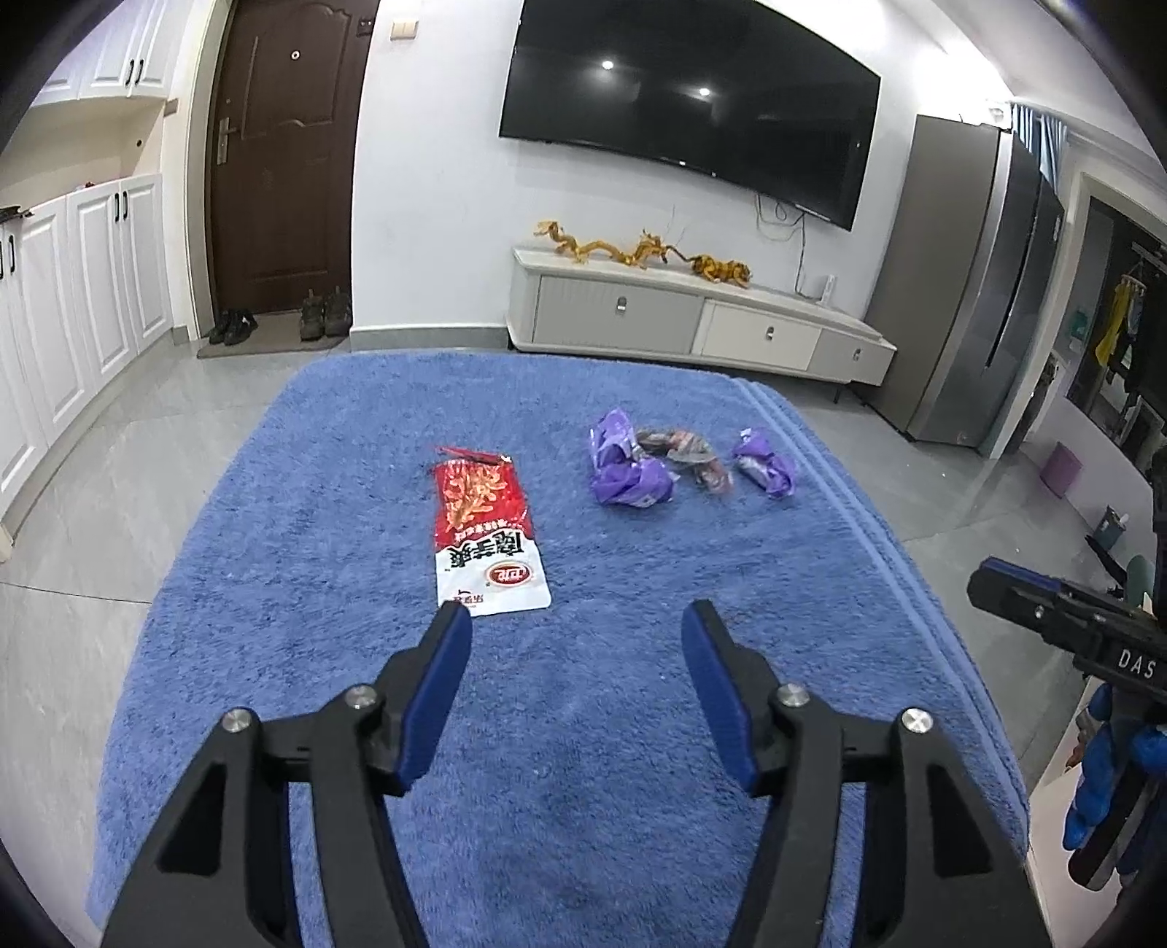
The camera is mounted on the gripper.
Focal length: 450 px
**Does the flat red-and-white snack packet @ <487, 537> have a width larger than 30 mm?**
yes

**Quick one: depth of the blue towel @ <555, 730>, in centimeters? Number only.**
19.2

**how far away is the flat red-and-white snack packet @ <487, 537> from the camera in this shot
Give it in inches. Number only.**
10.8

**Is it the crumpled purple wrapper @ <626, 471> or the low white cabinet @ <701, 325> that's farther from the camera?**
low white cabinet

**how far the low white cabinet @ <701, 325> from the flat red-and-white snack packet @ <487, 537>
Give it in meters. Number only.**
1.449

